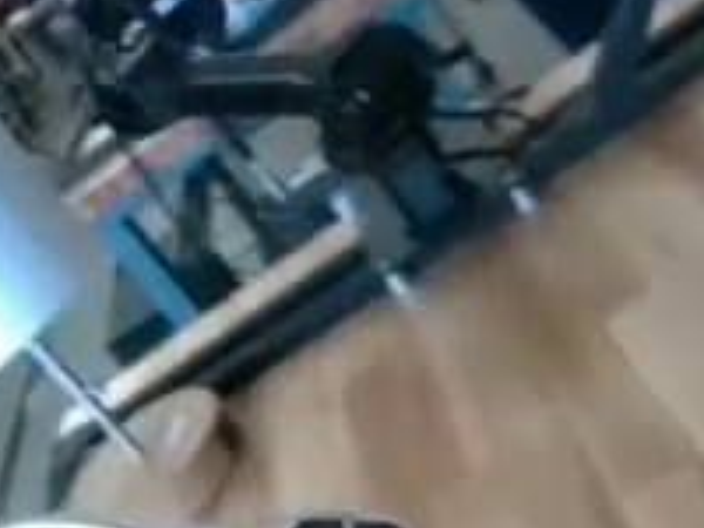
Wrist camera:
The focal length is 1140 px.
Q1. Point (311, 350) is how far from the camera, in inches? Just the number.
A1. 34.5

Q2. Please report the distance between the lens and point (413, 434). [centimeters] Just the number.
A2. 68.9

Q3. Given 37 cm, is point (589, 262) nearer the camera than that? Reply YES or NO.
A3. NO

